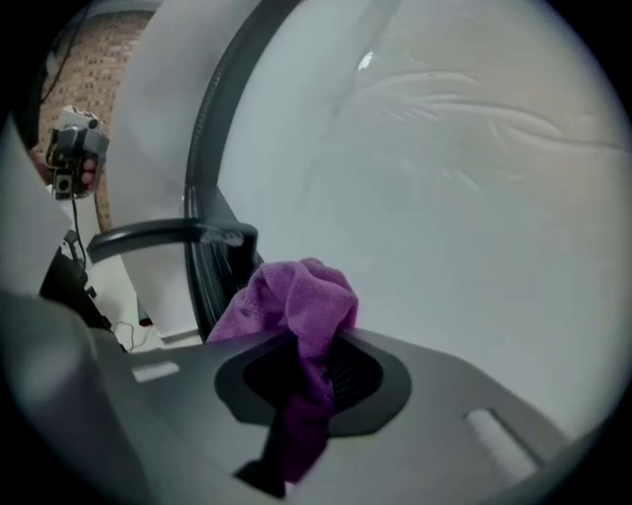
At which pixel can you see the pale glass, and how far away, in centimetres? not visible
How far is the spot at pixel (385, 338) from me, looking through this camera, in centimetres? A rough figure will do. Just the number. 7
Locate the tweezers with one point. tweezers not visible
